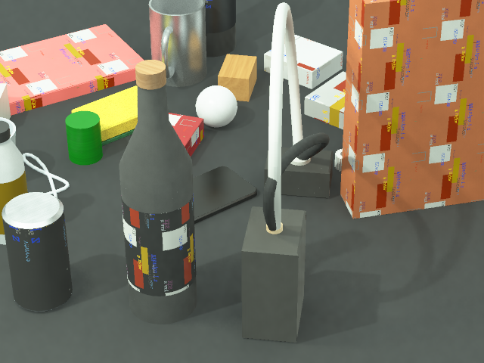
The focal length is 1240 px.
(1) Is the camera closer to pixel 376,345 than to the book located at 66,67? Reply YES or NO.
Solution: YES.
(2) How much distance lies between the ball located at 216,106 and the book located at 66,67, point to point? Roughly is fine.
Solution: 1 ft.
(3) quick q: the block located at 239,76 farther from cam than pixel 368,48? Reply YES or NO.
Solution: YES.
(4) Estimate how far from the lens the box located at 311,62 is. Roughly is fine.
Solution: 6 ft.
(5) What's the distance from my viewpoint to the ball located at 216,106? Roughly is fine.
Solution: 5 ft.
(6) How far is pixel 40,263 from where the picture was taken? Roughly is fine.
Solution: 4 ft.
(7) Does pixel 135,3 appear closer to the camera than pixel 340,324 in this picture? Reply YES or NO.
Solution: NO.
